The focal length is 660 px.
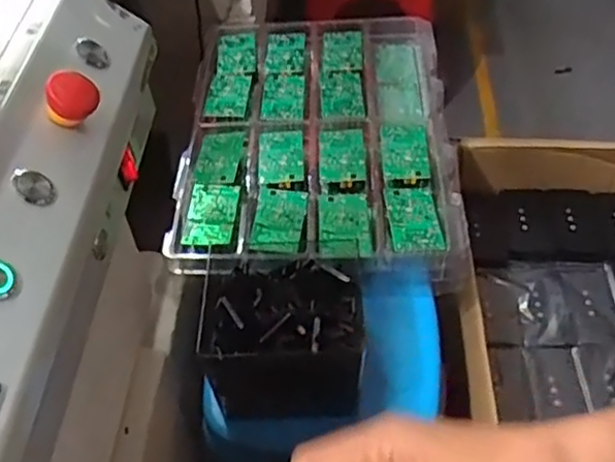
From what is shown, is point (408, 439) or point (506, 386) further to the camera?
point (506, 386)

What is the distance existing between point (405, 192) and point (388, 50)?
300mm

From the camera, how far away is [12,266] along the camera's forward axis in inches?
12.73

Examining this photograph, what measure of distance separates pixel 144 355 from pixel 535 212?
664 millimetres

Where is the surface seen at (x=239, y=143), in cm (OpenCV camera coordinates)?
(-9.1, -11.8, 89.2)

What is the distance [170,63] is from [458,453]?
3.452ft

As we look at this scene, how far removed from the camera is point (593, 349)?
3.001ft

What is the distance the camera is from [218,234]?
0.800 meters

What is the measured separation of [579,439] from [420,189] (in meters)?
0.539

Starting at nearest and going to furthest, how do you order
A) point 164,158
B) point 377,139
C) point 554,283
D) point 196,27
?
point 377,139 → point 554,283 → point 196,27 → point 164,158

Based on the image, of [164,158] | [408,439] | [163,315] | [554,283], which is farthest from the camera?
[164,158]

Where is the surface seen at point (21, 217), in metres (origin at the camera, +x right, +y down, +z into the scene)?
(-0.146, -0.007, 0.336)

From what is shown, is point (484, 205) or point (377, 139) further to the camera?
point (484, 205)

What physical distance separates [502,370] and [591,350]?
0.132 meters

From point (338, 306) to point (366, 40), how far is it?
0.506 m

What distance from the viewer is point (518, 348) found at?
3.035 ft

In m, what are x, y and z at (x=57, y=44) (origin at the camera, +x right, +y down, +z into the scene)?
(-0.157, -0.116, 0.415)

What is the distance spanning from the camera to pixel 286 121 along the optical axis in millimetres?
920

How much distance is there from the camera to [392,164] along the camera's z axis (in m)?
0.848

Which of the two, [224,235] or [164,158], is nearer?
[224,235]

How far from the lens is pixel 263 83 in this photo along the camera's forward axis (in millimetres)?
959

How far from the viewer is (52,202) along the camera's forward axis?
354mm

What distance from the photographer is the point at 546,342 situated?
3.046 feet
